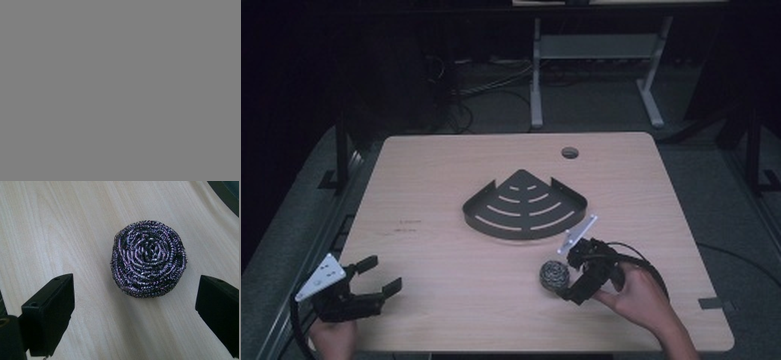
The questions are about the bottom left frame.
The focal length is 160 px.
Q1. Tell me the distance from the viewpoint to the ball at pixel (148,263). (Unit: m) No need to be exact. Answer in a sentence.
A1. The distance between the lens and the ball at pixel (148,263) is 0.12 metres.

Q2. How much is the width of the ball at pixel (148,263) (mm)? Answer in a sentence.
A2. Side to side, the width of the ball at pixel (148,263) is about 55 millimetres.

